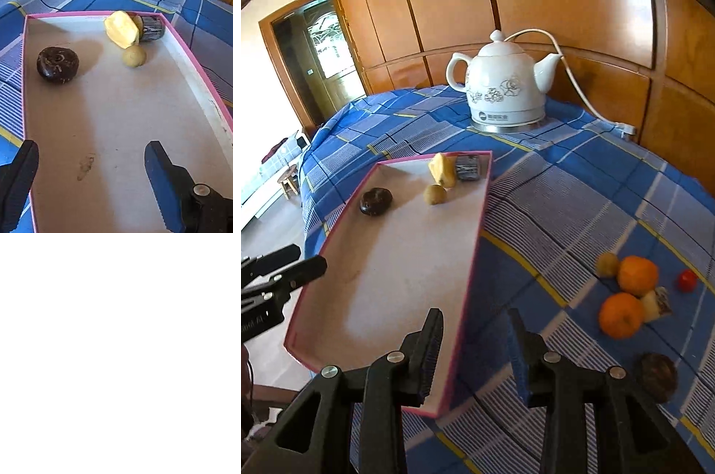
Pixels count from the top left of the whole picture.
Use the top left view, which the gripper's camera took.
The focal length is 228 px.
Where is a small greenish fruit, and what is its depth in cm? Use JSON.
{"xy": [134, 56], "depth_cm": 24.8}
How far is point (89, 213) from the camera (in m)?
0.154
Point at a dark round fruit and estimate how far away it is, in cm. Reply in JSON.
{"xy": [57, 63], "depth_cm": 22.1}
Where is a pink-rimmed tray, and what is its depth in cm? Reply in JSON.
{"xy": [199, 73], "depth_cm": 23.4}
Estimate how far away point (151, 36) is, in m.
0.285
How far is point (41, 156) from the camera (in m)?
0.182
